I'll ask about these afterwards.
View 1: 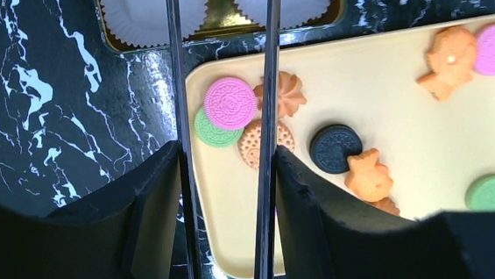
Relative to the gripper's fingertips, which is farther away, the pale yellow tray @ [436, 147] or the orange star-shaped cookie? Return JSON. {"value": "pale yellow tray"}
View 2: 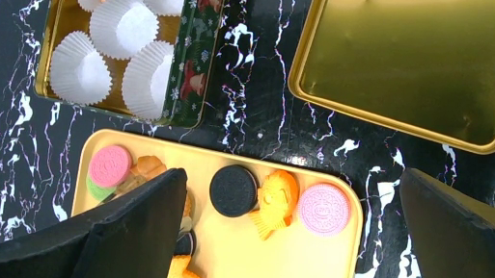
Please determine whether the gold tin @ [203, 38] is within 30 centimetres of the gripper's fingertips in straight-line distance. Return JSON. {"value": true}
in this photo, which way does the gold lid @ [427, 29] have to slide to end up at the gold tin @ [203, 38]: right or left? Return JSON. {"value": "left"}
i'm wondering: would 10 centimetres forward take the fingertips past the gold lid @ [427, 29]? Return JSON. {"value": false}
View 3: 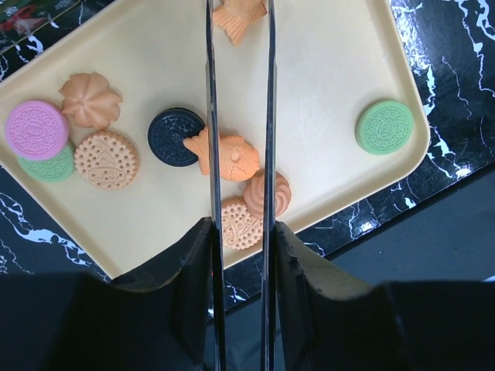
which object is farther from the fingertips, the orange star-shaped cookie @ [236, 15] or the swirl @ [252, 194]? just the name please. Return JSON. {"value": "orange star-shaped cookie"}
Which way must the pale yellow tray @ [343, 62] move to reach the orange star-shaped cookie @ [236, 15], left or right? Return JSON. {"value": "left"}
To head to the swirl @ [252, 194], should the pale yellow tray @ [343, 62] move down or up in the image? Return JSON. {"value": "down"}
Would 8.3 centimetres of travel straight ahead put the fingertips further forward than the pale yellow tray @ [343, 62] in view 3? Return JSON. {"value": false}
